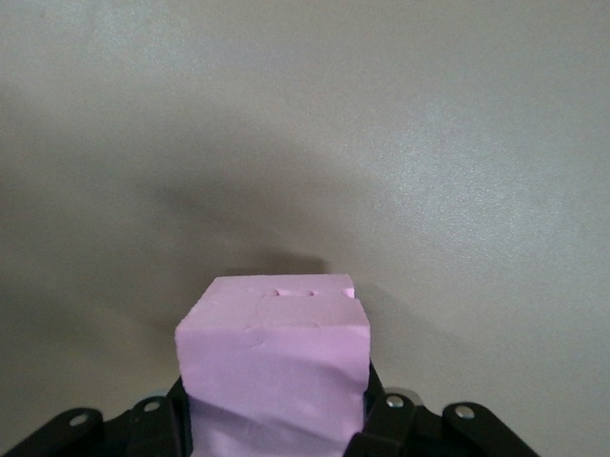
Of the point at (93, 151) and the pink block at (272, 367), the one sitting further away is the point at (93, 151).
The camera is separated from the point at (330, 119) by 7.3 inches.
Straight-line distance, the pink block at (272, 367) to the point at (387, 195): 4.2 inches.
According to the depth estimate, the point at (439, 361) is 7.7 inches from the camera.
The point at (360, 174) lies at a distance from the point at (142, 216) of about 4.7 inches.
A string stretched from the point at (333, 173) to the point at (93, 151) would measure 5.2 inches.
